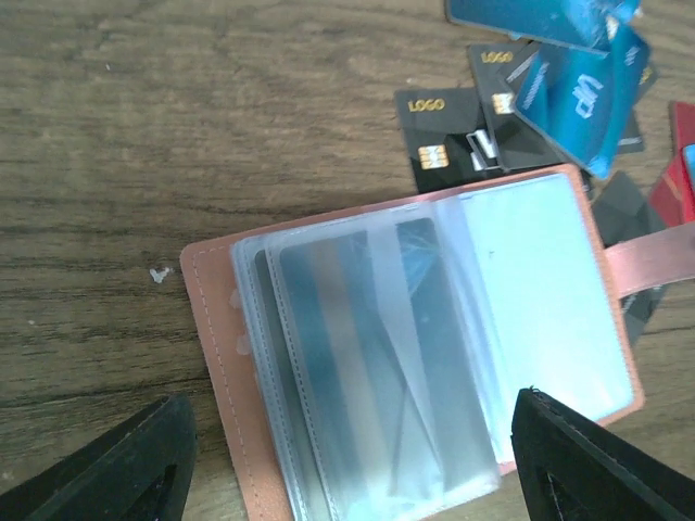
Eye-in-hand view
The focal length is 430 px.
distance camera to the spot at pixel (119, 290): 12.1 centimetres.
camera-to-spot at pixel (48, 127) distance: 12.0 centimetres.
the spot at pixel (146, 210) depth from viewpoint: 12.6 centimetres.
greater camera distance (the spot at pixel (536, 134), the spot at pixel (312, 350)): The spot at pixel (536, 134).
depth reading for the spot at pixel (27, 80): 12.0 centimetres.
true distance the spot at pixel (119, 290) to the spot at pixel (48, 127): 5.1 centimetres.
